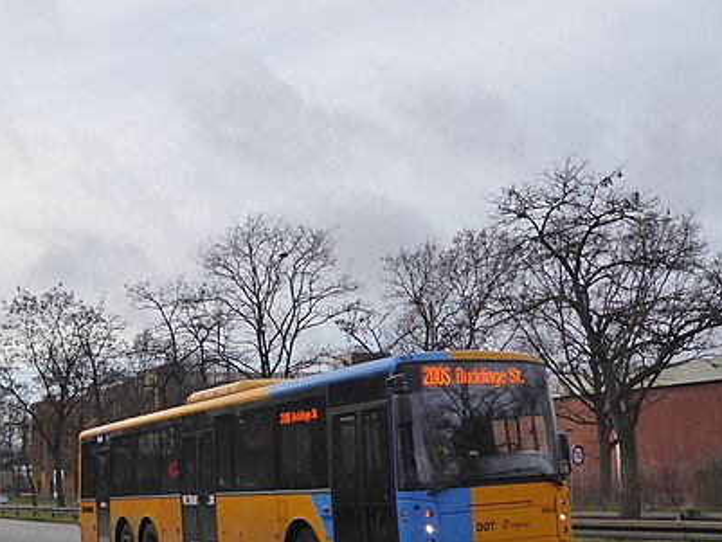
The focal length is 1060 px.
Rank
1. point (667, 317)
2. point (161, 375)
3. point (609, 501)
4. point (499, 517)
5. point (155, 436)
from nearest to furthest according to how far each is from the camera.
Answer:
point (499, 517), point (155, 436), point (667, 317), point (609, 501), point (161, 375)

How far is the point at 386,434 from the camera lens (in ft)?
43.2

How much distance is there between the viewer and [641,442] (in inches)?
2017

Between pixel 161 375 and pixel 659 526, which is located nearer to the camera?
pixel 659 526

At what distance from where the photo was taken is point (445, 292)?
43.5 metres

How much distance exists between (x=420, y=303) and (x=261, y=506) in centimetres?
2877

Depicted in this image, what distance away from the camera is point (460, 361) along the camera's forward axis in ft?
44.1

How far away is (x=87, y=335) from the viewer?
56.2 metres

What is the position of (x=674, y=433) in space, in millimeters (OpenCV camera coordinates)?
(13950, 7352, 49467)

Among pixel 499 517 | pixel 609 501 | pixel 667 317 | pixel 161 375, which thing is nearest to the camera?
pixel 499 517

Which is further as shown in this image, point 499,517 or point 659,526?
point 659,526

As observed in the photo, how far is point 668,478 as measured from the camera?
4483cm

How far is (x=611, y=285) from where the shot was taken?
3210 centimetres

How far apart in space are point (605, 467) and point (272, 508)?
24.2 meters

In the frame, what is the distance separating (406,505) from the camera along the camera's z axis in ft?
41.9

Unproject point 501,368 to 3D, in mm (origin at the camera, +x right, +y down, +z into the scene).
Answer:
(1761, 1249, 13749)

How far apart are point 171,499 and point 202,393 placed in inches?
82.8

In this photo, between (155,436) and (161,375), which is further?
(161,375)

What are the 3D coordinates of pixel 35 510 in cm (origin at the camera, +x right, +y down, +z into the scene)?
(-1826, 1347, 5717)

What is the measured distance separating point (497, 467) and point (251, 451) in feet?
14.4

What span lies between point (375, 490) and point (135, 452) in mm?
8450

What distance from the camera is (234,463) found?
652 inches

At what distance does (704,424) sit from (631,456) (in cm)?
1732
